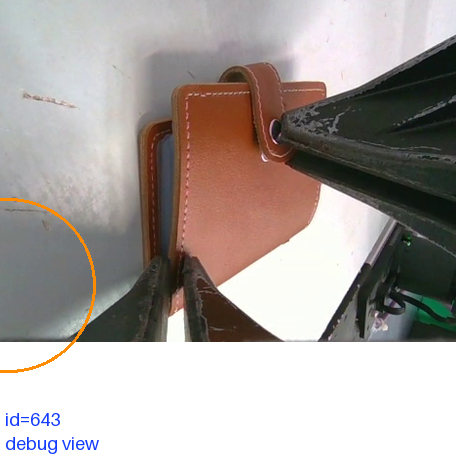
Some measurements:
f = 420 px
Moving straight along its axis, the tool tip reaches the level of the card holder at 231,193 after 0.9 inches.
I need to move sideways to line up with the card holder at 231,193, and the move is 0.8 inches right.
